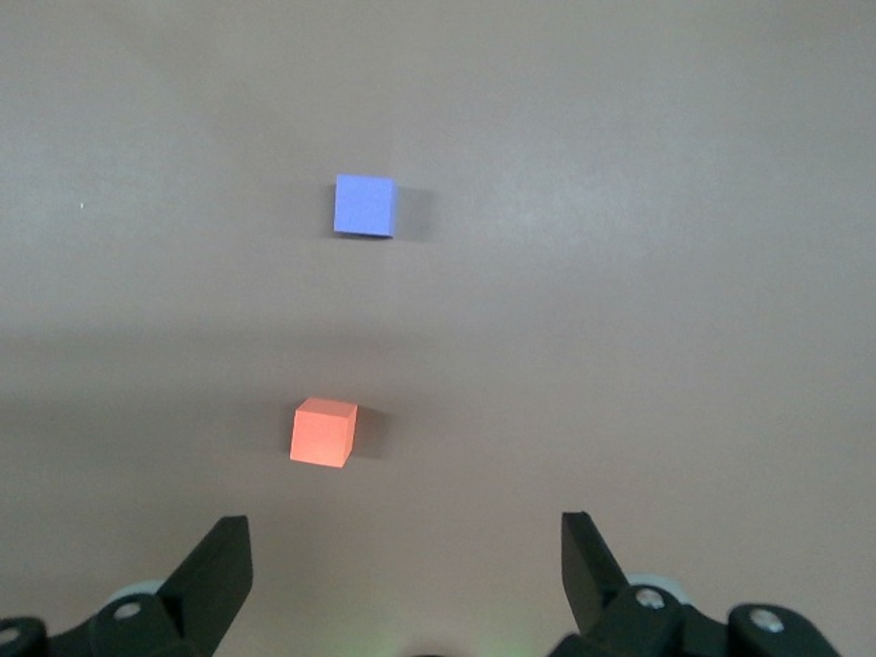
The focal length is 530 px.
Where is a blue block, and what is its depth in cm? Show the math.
Location: (363, 197)
Opposite edges: (336, 203), (395, 207)
Size in the image = √((395 − 336)² + (207 − 203)²) = 59 px
Physical size ≈ 6.4 cm
Distance = focal length × physical size ÷ size in the image = 530 × 6.4 ÷ 59 = 57.5 cm
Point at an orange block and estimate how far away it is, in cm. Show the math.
Location: (323, 427)
Opposite edges: (318, 462), (328, 400)
Size in the image = √((328 − 318)² + (462 − 400)²) = 63 px
Physical size ≈ 7.4 cm
Distance = focal length × physical size ÷ size in the image = 530 × 7.4 ÷ 63 = 62.3 cm
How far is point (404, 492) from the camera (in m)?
0.681
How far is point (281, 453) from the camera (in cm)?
67.7
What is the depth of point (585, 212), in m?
0.624
